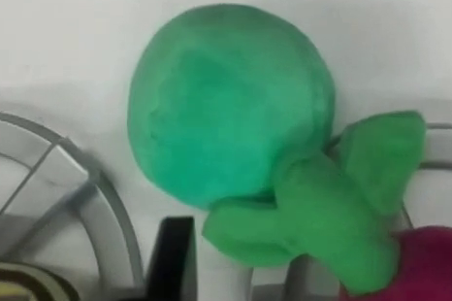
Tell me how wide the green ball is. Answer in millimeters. Around 68 millimetres, I'd say.
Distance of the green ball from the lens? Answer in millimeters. Its depth is about 222 millimetres.
